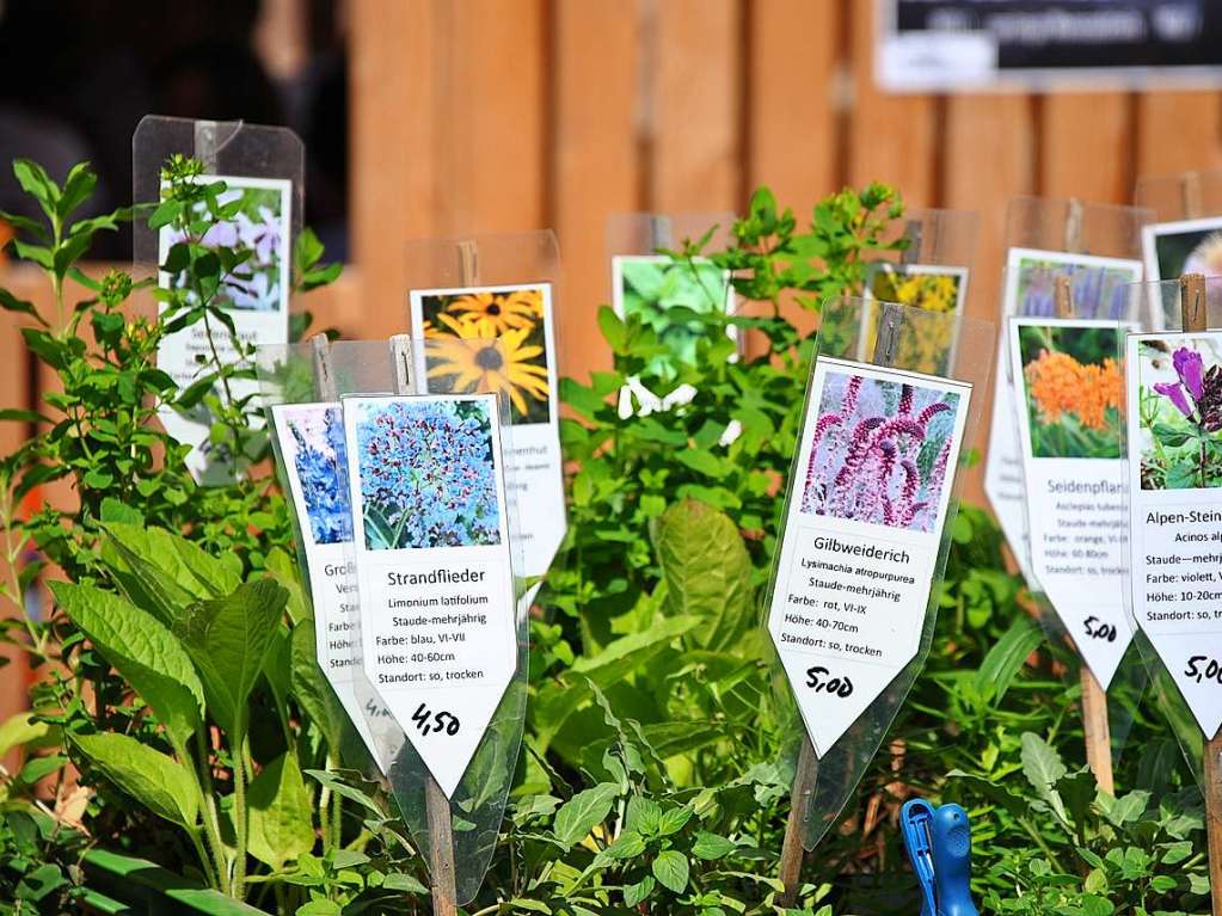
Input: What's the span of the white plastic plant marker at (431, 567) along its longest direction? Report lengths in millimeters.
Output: 191 mm.
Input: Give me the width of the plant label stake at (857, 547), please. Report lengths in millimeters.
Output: Something like 75 mm.
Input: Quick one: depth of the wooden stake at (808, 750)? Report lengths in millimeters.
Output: Depth: 1035 mm.
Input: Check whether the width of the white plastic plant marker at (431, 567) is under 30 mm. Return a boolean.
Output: False
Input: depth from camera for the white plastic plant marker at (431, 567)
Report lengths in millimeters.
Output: Depth: 1020 mm.
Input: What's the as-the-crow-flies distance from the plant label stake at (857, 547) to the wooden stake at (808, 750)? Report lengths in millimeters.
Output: 101 mm or so.
